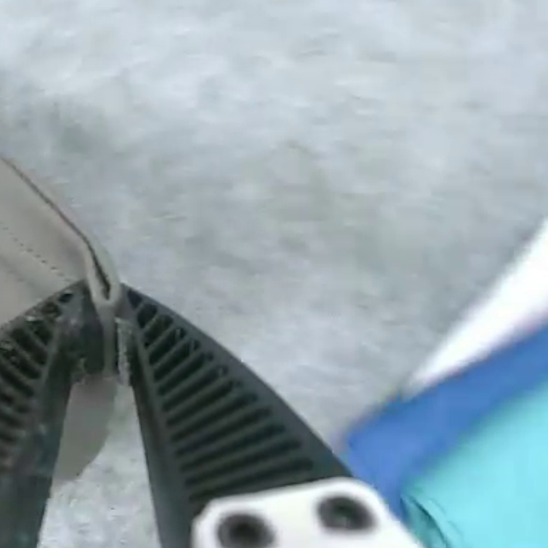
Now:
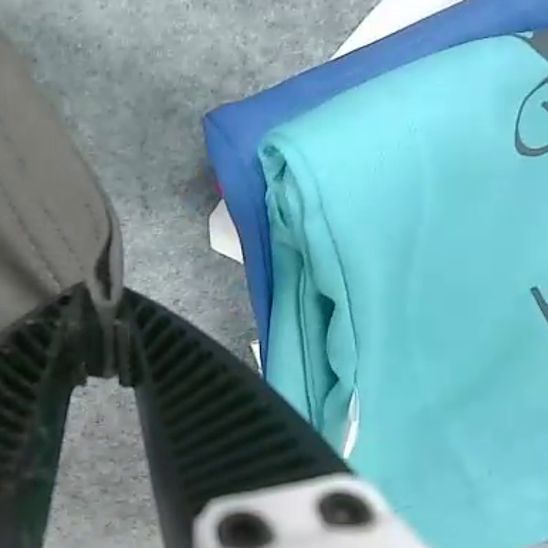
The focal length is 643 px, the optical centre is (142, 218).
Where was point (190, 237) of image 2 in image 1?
hidden
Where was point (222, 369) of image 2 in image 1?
on the gripper
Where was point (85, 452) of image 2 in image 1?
out of view
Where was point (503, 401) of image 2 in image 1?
out of view
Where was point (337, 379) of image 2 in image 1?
out of view
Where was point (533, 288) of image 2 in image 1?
out of view
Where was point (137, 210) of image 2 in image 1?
hidden
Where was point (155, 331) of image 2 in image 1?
on the gripper
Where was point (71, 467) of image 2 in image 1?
out of view
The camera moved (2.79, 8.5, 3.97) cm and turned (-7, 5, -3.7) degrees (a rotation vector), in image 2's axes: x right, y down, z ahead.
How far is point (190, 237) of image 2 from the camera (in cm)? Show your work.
Match in image 1: hidden, so can't triangulate
Depth by eye ≈ 26.0 cm
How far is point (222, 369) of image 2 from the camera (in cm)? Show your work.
Match in image 1: it moves with the camera, so can't triangulate
Depth by eye ≈ 10.7 cm
